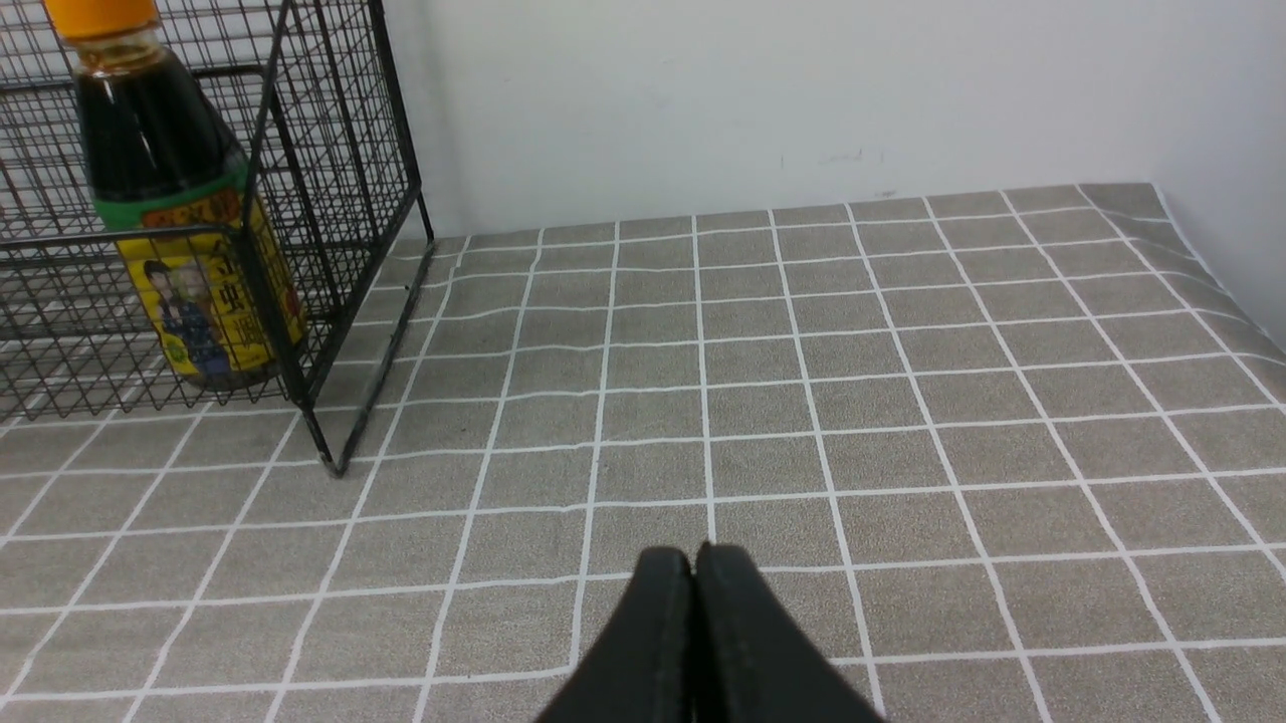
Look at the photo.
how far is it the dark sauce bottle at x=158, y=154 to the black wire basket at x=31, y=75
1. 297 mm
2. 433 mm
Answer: 1
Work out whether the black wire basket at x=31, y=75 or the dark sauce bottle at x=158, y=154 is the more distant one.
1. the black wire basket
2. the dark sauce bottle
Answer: 1
